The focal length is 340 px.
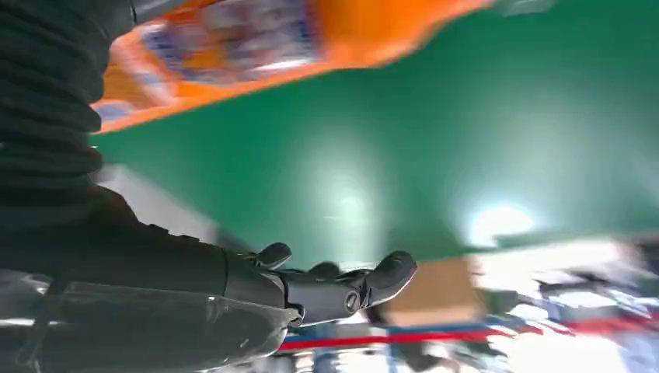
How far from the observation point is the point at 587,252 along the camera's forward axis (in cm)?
71.9

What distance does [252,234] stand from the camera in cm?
56.9

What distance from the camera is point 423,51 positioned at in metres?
0.24

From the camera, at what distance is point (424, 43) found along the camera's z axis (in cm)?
23.5

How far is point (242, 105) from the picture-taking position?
0.28 m

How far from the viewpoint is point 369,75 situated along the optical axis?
26.0 cm
